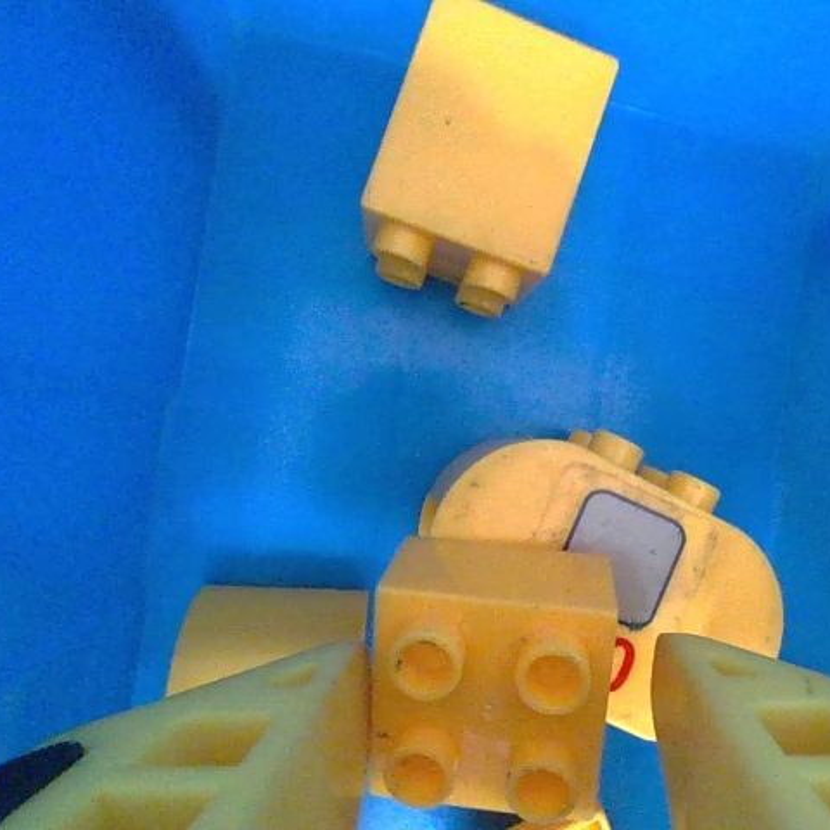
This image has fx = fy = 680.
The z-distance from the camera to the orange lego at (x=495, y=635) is 8.4 cm.
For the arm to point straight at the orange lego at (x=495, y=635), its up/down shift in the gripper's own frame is 1.1 cm up.
